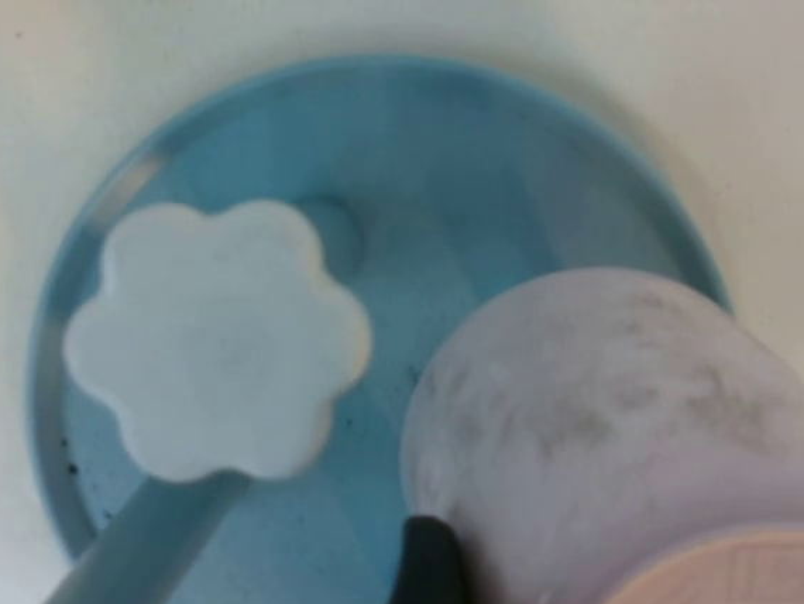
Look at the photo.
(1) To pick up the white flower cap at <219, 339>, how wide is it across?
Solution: approximately 3.4 centimetres
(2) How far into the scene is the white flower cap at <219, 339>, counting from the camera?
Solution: approximately 9.2 centimetres
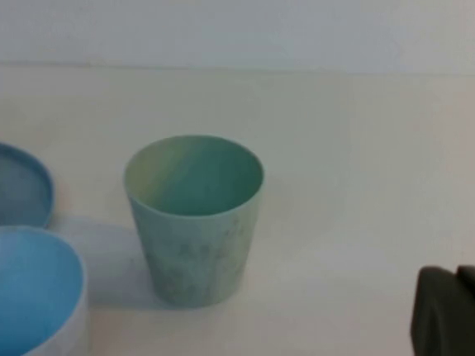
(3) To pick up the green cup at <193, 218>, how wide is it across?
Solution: approximately 6.9 centimetres
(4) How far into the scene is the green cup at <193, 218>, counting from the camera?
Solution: approximately 25.7 centimetres
